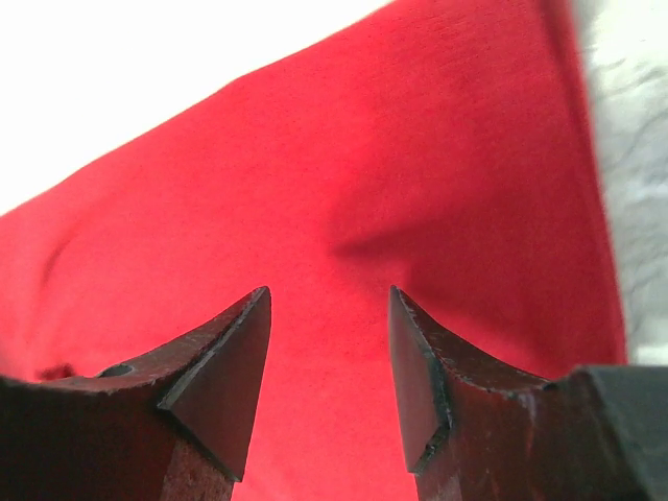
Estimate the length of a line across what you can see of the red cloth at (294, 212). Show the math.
True size ≈ 16.0 cm
Edge pixels: (231, 84), (397, 418)
Size in the image = √((397 − 231)² + (418 − 84)²) = 373 px
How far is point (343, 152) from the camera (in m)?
0.143
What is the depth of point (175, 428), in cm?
6.8
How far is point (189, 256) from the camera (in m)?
0.205
